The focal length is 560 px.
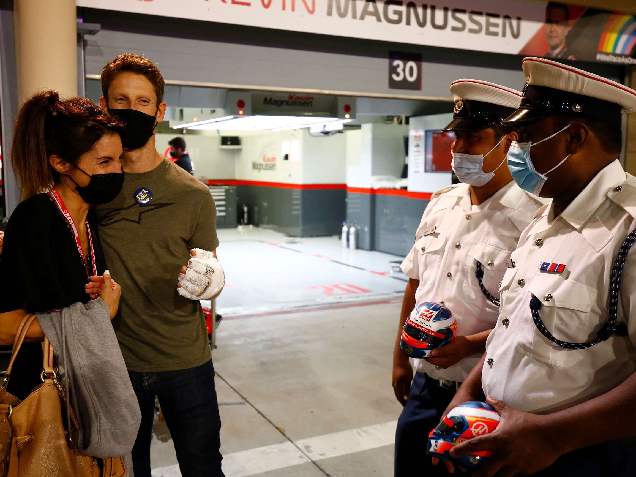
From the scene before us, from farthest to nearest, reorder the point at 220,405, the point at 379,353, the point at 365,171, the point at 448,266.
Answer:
the point at 365,171, the point at 379,353, the point at 220,405, the point at 448,266

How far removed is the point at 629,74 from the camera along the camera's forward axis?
6.16 metres

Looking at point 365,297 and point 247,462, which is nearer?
point 247,462

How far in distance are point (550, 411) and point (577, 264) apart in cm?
34

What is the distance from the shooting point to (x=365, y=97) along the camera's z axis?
596cm

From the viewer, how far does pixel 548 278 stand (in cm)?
133

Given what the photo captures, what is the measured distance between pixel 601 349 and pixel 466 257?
25.4 inches

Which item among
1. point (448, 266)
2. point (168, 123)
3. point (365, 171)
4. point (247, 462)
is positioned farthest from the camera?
point (168, 123)

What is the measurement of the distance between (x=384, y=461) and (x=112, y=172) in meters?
2.07

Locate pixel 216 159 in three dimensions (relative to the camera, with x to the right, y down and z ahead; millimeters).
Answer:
(-2597, -2012, 14283)

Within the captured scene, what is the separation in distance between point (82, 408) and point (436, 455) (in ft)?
3.01

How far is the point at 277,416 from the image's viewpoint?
3.41m

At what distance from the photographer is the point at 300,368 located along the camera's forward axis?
13.9 ft

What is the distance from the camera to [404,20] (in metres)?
4.70

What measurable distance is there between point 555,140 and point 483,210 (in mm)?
575

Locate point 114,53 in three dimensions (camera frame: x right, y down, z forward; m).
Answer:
(-1.45, -1.32, 3.98)

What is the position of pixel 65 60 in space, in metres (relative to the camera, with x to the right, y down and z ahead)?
(-1.61, -1.14, 3.56)

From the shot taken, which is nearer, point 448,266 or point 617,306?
point 617,306

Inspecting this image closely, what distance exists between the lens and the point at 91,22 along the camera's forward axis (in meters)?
3.90

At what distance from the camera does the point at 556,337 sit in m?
1.28

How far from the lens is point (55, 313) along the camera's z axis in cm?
142

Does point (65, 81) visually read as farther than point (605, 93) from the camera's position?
Yes

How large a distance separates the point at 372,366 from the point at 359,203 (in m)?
6.10
